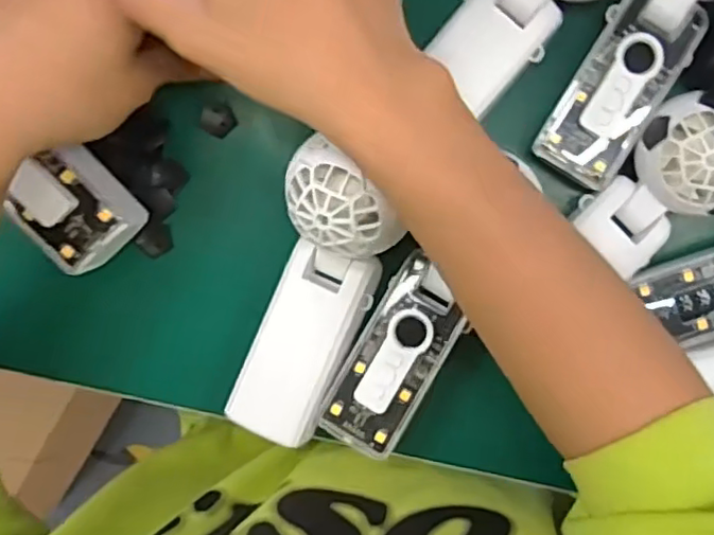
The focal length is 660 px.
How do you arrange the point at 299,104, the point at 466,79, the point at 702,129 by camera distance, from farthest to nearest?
the point at 466,79 > the point at 702,129 > the point at 299,104

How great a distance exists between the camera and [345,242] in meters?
0.31

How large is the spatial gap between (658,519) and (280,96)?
22.3cm

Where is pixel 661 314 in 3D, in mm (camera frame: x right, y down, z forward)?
(167, 26, 341)

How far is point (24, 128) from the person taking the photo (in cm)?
29.9

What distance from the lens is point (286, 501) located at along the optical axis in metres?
0.32

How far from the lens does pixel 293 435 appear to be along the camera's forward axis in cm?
35.3

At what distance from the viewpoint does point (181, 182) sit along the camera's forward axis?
386 millimetres

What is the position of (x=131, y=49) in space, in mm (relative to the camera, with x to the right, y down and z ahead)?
(-98, -98, 318)

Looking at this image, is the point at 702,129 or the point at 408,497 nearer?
the point at 702,129

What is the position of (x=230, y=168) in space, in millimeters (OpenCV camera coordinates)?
(-66, -55, 381)

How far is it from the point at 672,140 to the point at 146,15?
240 millimetres

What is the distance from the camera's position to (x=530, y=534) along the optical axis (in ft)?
0.96

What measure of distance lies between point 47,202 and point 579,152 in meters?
0.27

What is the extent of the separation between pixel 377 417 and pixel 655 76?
230 mm

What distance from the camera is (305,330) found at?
13.90 inches

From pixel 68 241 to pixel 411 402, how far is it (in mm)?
193

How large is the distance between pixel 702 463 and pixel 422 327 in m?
0.15

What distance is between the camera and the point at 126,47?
12.43 inches

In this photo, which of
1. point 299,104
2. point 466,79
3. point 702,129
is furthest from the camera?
point 466,79

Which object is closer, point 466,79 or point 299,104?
point 299,104

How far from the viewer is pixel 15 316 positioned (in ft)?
1.24

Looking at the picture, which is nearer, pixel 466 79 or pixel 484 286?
pixel 484 286
